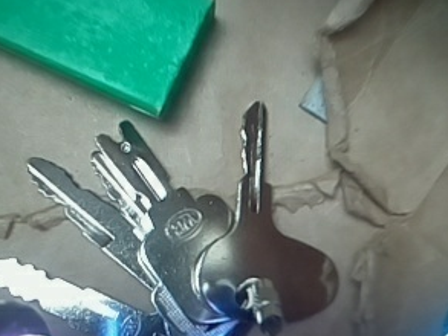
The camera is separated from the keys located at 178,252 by 4 in.
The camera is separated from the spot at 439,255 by 5 in.
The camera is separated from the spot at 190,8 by 4 in.
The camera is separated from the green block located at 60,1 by 4 in.
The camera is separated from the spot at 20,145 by 5 in.
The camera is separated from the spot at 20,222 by 4 in.
